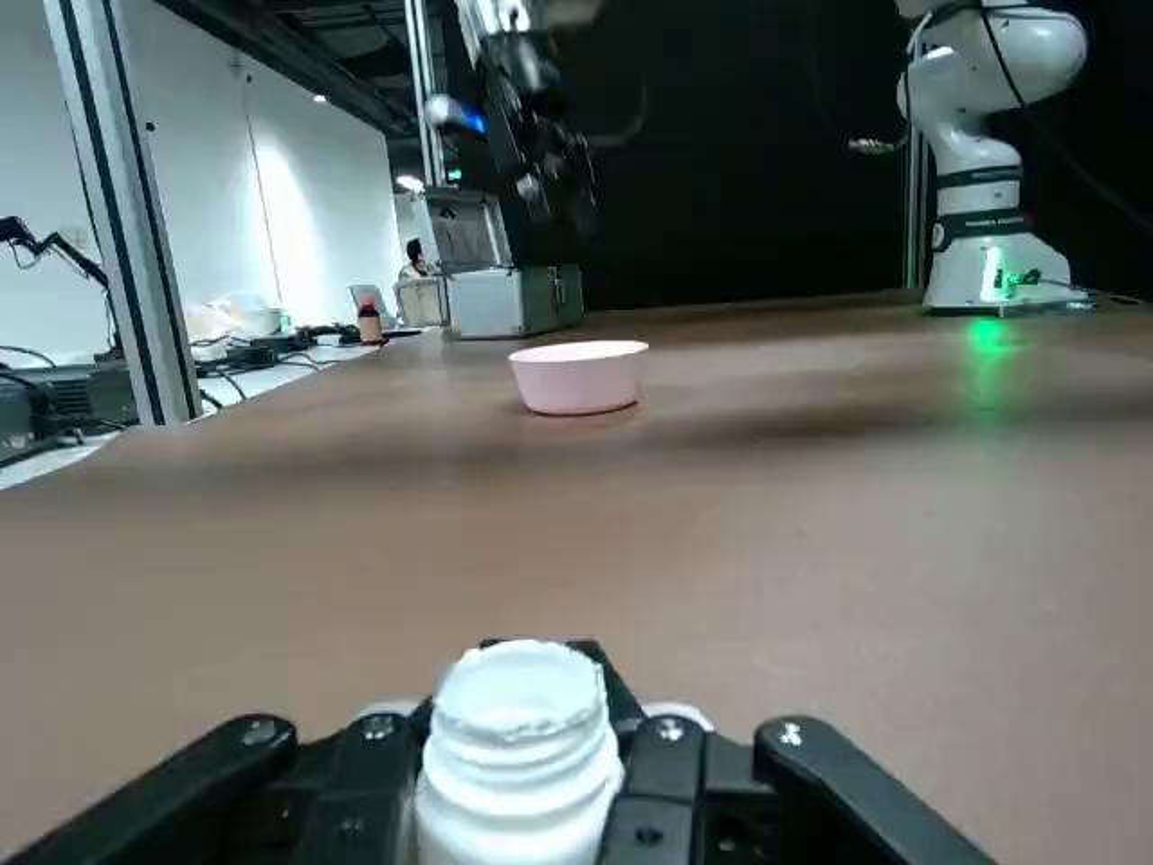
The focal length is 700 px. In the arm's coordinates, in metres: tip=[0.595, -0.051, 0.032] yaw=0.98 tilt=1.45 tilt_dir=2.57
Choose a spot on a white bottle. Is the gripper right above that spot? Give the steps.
White bottle: at (519, 757)
Spot straight below the gripper: (558, 788)
Gap right in the picture ≈ 0.003 m
Gap up in the picture ≈ -0.055 m, after correcting for the viewing angle (in raw pixels, the point is above the landing spot)
Picture right, in the arm's axes = (cos(yaw), sin(yaw)) = (cos(0.98), sin(0.98)) = (0.557, 0.830)
Picture up, in the arm's axes = (-sin(yaw), cos(yaw)) = (-0.830, 0.557)
Move = gap right × picture right + gap up × picture up = 0.003 × (0.557, 0.830) + (-0.055) × (-0.830, 0.557) = (0.047, -0.028) m
Goal = tip + move = (0.595, -0.051) + (0.047, -0.028) = (0.642, -0.079) m
Distance to move = √(0.047² + (-0.028)²) = 0.055 m
Lined up (within 0.02 m)? 0.055 ≥ 0.02, so no
